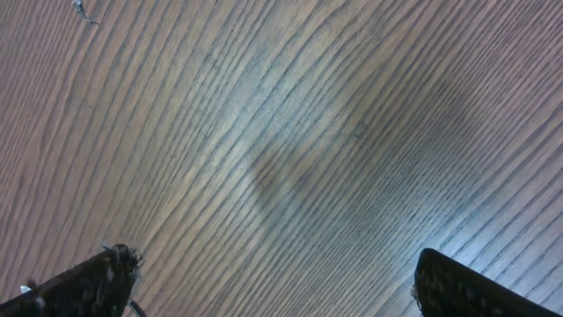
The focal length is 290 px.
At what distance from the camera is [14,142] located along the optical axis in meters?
0.23

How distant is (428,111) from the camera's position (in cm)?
17.7

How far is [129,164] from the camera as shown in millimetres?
217

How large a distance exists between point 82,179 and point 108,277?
187mm

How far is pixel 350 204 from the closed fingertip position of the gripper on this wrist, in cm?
11.0

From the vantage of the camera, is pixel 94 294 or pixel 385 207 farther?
pixel 385 207

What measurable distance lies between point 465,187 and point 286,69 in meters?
0.14

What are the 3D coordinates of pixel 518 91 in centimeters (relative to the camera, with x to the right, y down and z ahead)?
(14.1, -3.9, 16.6)

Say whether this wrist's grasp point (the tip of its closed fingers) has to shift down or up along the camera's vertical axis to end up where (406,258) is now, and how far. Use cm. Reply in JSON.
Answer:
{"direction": "down", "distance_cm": 3.4}

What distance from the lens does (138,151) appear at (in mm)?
214

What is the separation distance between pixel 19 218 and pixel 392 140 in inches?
12.20

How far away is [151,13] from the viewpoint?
19.7 cm

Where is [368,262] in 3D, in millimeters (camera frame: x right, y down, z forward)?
(62, 73, 198)

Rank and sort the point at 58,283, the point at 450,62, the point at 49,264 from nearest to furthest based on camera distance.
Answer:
the point at 58,283
the point at 450,62
the point at 49,264

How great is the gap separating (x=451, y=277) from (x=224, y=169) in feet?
0.51

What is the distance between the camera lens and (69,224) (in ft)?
0.77

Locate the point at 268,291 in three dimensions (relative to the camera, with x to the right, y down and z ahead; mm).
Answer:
(-8, 101, 214)

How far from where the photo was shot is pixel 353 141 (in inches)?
7.36

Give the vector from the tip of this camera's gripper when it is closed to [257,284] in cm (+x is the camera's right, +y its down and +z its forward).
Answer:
(-1.6, 6.1, 12.0)

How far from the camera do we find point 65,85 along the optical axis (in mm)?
217

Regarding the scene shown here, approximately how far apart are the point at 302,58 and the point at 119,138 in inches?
5.85

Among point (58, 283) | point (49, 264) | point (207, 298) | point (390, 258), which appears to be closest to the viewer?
point (58, 283)

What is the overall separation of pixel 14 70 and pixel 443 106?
316mm

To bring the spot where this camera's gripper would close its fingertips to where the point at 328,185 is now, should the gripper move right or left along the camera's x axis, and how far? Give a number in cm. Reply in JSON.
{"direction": "right", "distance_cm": 3.4}

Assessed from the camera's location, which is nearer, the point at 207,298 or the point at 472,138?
the point at 472,138

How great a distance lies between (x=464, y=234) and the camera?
0.605 ft
